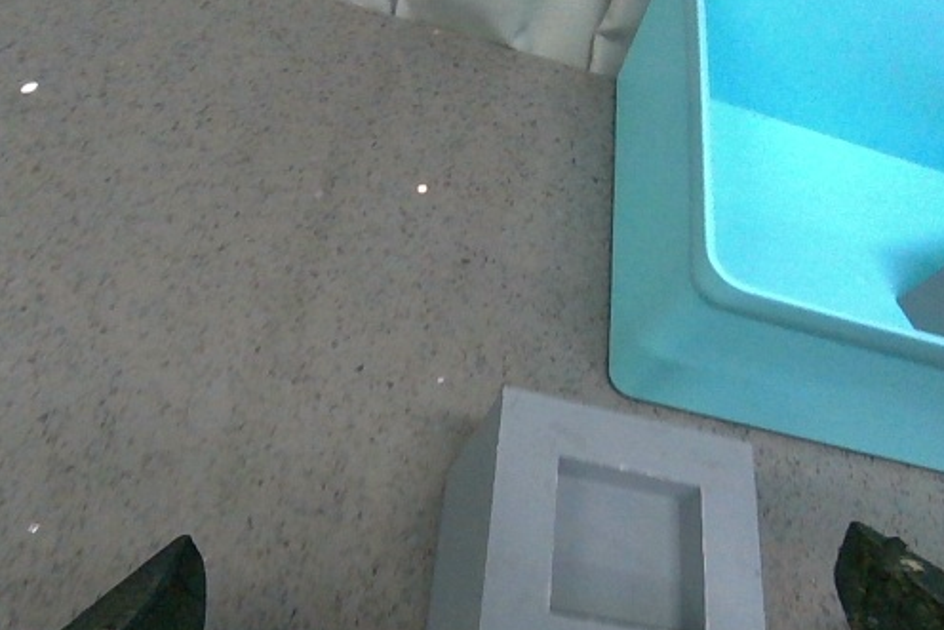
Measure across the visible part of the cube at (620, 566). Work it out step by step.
True size ≈ 11.0 cm
Edges: (438, 541), (760, 586)
Size in pixels = √((760 - 438)² + (586 - 541)²) = 325 px
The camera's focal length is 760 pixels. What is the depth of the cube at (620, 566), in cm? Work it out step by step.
Depth = focal length · true size / size in pixels = 760 · 11.0 / 325 = 25.7 cm
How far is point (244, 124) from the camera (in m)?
0.372
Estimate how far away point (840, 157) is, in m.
0.469
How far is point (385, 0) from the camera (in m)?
0.426
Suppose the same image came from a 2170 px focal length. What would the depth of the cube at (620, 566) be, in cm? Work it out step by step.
Depth = focal length · true size / size in pixels = 2170 · 11.0 / 325 = 73.4 cm
